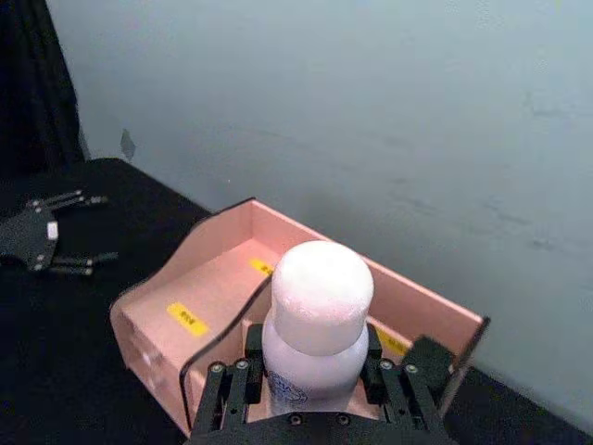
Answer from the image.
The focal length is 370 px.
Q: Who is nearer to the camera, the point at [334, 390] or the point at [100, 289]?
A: Looks like the point at [334, 390].
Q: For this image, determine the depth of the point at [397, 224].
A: It's 42.4 cm away.
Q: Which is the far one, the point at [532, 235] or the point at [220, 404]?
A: The point at [532, 235], by depth.
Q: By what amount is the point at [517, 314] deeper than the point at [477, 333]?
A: About 9.5 cm further away.
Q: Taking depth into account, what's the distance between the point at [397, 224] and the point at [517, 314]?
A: My estimate is 15.2 cm.
